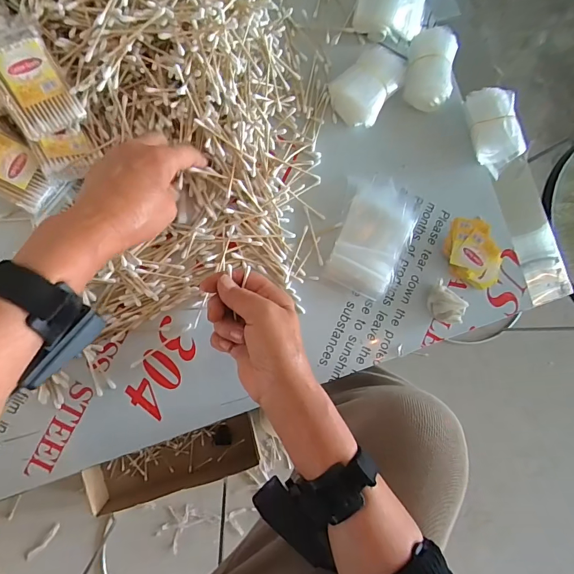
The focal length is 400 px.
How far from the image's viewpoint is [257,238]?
0.416 m

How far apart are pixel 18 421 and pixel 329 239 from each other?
36.1 cm

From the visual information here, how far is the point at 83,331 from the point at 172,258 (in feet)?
0.430

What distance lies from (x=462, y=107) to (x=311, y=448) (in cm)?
40.8

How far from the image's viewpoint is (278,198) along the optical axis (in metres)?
0.432

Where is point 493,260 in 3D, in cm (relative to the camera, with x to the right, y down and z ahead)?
(23.7, -3.1, 45.3)

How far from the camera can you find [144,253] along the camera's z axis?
0.409 meters

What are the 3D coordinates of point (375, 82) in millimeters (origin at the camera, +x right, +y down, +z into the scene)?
(97, -223, 430)

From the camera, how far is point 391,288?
0.450 metres

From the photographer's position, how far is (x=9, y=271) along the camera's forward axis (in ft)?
0.797

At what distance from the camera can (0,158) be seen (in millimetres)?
364

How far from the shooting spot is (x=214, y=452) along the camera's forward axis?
836mm

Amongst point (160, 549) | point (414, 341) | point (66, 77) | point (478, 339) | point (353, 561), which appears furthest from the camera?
point (478, 339)

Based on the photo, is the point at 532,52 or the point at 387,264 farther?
the point at 532,52

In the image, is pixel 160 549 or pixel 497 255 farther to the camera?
pixel 160 549

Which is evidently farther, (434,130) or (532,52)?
(532,52)

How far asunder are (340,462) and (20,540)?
2.660 ft

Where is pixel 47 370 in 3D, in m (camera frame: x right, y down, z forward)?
(-0.172, 0.060, 0.284)

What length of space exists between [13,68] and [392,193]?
384mm

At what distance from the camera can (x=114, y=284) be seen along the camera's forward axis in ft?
1.311

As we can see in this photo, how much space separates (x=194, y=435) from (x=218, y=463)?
7.9 centimetres

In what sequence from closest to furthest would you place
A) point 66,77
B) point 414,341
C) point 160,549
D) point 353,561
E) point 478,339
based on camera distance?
point 353,561
point 66,77
point 414,341
point 160,549
point 478,339

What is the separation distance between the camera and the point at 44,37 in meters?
0.368
